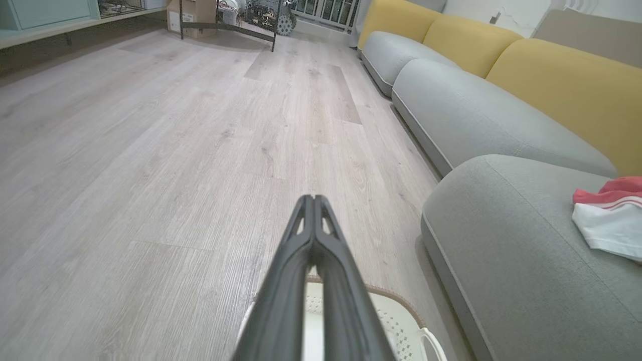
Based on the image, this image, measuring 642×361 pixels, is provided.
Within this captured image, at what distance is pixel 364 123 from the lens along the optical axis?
1396 millimetres

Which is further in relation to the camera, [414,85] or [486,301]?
[414,85]

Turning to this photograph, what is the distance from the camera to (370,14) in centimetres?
258.7

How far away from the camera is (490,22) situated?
6.821 ft

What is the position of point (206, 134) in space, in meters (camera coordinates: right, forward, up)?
(-0.437, 0.948, 0.146)

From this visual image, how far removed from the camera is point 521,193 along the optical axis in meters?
0.474

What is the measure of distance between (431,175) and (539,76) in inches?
34.57

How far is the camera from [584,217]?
1.256 feet

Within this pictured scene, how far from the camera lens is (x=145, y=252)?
54.0 cm

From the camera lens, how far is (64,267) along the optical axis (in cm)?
47.3

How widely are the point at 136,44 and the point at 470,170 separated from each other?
1949 millimetres

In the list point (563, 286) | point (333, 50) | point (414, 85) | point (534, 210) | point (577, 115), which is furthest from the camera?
point (333, 50)

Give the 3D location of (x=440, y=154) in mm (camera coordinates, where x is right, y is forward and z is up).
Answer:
(531, 1071, 77)

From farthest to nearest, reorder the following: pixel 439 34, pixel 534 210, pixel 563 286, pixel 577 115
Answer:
pixel 439 34
pixel 577 115
pixel 534 210
pixel 563 286

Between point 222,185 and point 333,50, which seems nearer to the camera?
point 222,185

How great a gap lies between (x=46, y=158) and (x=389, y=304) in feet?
3.242

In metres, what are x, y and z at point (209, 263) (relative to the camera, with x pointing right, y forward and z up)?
(-0.253, 0.558, -0.211)

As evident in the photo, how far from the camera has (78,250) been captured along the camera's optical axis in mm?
505

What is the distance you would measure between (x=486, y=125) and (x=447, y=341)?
0.725 meters

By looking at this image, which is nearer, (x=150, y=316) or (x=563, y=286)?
(x=563, y=286)

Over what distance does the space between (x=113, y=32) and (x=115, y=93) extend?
0.972 m

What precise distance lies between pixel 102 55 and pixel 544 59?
239.8 centimetres

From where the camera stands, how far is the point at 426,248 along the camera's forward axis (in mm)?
751
